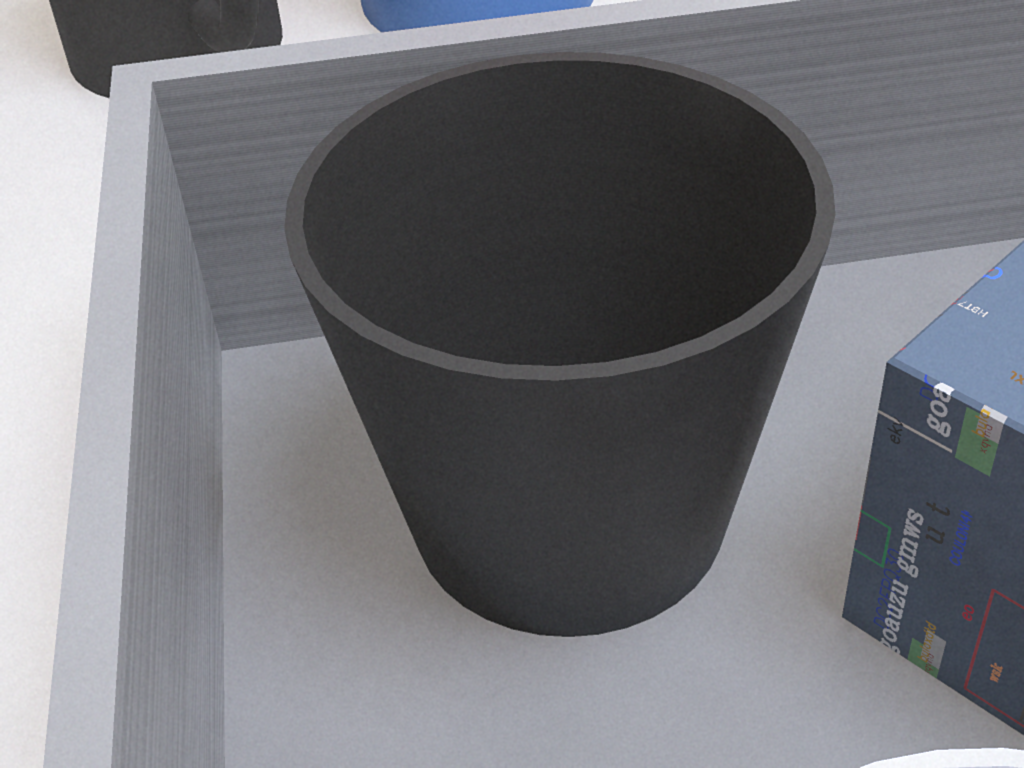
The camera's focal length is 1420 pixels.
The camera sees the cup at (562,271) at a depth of 0.290 m.
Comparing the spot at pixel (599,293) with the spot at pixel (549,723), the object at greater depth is the spot at pixel (599,293).
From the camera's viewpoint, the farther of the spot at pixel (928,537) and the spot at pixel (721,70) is the spot at pixel (721,70).
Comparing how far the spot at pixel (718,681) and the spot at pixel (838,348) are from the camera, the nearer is the spot at pixel (718,681).
